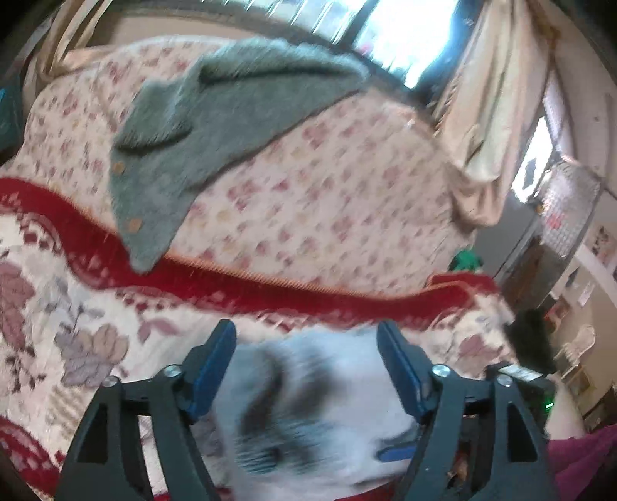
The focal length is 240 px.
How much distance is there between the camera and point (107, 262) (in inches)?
12.97

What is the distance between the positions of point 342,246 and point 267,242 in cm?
19.2

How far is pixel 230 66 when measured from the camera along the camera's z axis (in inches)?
13.28

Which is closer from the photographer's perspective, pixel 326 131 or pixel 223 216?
pixel 223 216

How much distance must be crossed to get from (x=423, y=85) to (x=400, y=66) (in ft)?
0.62

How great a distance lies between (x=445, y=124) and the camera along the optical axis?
806mm

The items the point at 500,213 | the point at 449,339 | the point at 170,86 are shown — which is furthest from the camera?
the point at 500,213

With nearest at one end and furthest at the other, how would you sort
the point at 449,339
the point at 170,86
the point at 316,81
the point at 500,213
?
the point at 170,86
the point at 316,81
the point at 449,339
the point at 500,213

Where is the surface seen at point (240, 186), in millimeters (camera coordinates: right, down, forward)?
(-142, -154, 472)

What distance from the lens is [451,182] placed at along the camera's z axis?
0.70 meters

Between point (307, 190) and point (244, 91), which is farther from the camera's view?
point (307, 190)

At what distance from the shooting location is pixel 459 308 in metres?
0.64

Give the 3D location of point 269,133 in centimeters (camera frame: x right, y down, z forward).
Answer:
(-7.6, -25.8, 43.5)

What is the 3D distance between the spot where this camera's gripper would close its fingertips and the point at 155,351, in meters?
0.27

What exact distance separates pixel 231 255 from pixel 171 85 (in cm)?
38.7

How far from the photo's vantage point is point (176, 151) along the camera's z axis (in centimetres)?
35.8

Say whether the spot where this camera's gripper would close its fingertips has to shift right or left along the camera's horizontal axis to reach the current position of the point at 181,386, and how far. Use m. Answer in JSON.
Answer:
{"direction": "left", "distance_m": 0.049}

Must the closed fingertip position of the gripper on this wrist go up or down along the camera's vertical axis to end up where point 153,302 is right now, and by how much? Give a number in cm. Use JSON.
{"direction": "down", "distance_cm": 4.2}

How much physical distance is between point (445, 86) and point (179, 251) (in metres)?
1.30

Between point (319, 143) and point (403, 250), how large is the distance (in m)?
0.41

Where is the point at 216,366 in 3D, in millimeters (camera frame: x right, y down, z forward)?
(-44, 52, 100)

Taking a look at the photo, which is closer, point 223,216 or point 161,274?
point 161,274

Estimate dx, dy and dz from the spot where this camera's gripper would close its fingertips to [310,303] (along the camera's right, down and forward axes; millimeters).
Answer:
(8, 68, 412)

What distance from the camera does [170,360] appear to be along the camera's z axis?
268 mm

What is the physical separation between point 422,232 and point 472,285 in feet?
1.01

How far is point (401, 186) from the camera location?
64.2cm

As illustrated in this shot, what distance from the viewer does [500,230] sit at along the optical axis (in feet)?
3.21
